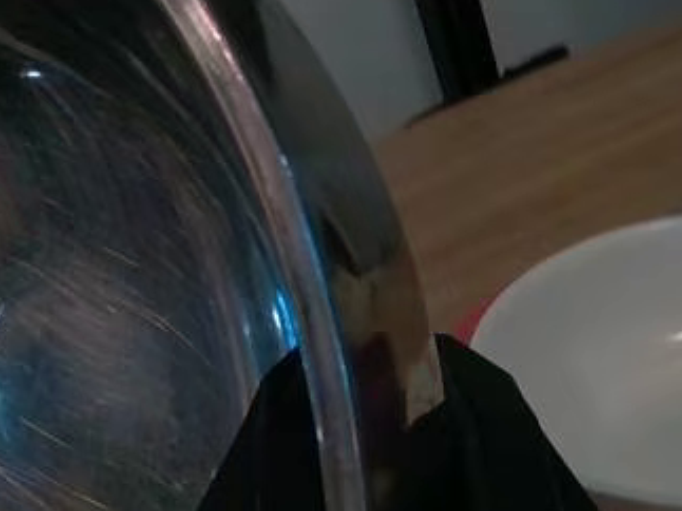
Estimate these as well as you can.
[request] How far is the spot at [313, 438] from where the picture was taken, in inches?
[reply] I'd estimate 3.0 in.
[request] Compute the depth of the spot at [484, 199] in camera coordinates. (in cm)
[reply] 55.2 cm from the camera.
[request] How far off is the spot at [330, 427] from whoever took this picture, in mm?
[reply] Maybe 66 mm.
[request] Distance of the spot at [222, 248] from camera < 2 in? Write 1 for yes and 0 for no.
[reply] 0
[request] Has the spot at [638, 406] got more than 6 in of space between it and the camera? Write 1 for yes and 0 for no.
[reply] 1
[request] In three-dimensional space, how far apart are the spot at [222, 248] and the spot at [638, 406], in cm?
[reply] Looks like 23.7 cm.
